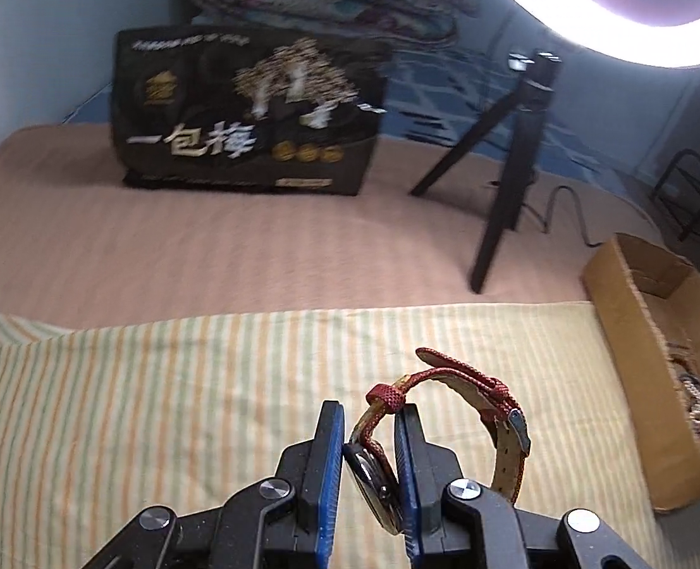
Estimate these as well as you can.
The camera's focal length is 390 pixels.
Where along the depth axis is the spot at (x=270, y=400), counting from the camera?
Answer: about 0.213 metres
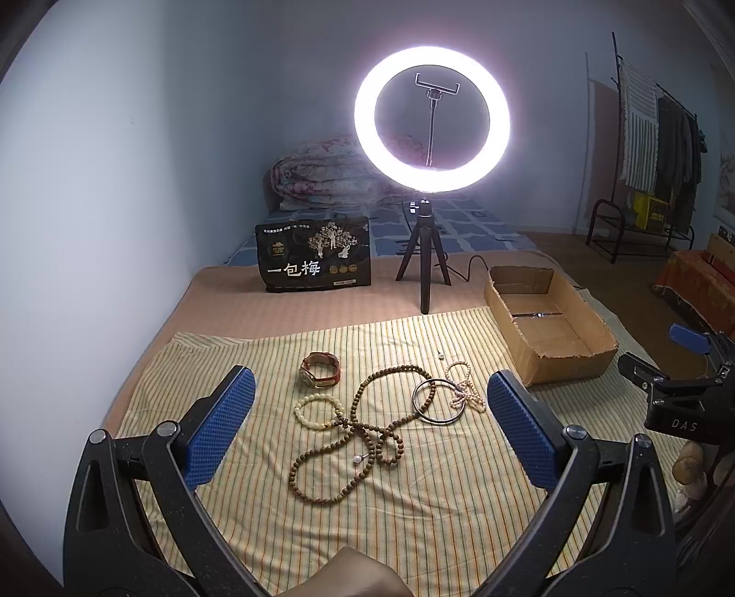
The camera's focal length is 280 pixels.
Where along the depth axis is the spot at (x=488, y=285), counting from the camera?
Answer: about 0.489 metres
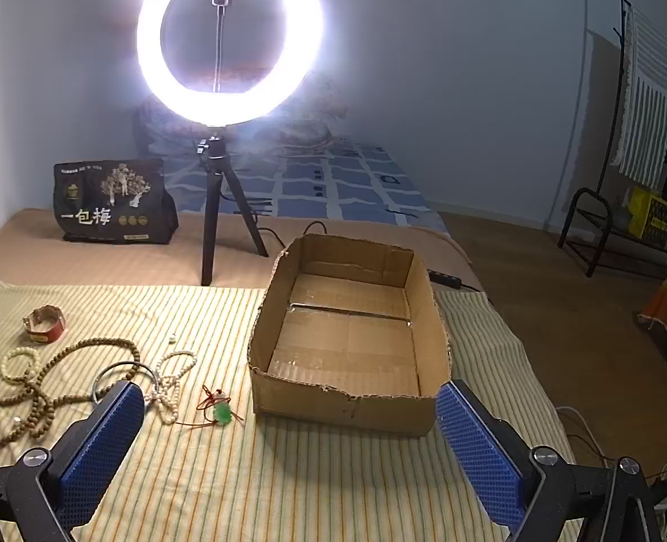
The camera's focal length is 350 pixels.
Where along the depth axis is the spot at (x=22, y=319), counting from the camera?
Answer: about 0.299 metres
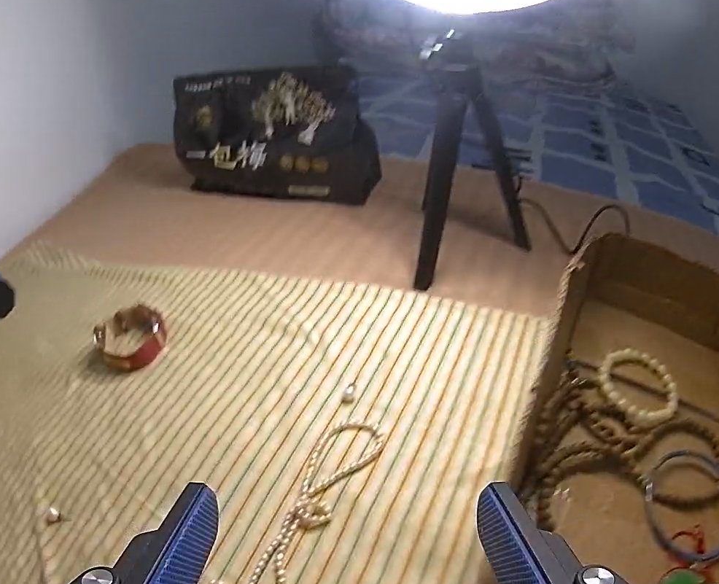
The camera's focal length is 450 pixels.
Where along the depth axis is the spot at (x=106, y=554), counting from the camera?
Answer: about 0.188 metres
